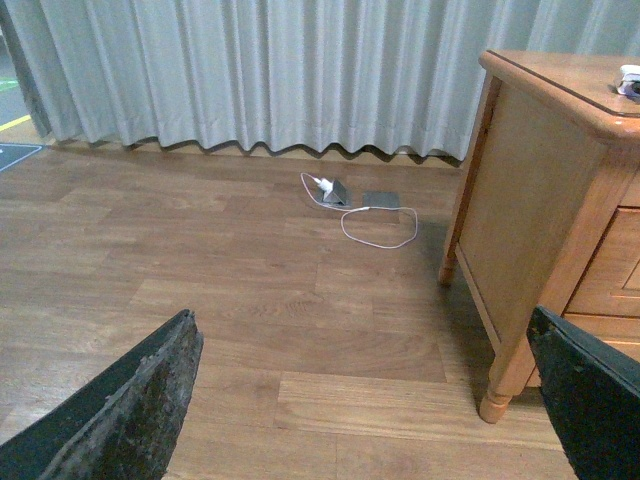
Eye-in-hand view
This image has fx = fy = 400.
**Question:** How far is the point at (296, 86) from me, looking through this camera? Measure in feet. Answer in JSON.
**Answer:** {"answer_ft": 5.0}

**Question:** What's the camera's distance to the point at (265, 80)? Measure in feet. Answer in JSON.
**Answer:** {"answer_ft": 5.0}

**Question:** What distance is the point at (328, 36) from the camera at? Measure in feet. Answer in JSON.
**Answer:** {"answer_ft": 4.7}

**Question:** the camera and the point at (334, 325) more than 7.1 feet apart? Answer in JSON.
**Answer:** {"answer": false}

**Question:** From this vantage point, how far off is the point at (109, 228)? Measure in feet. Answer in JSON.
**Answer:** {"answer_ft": 3.8}

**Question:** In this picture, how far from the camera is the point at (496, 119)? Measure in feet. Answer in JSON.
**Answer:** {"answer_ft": 2.3}

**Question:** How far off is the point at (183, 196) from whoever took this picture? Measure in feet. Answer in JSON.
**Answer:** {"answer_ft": 4.4}

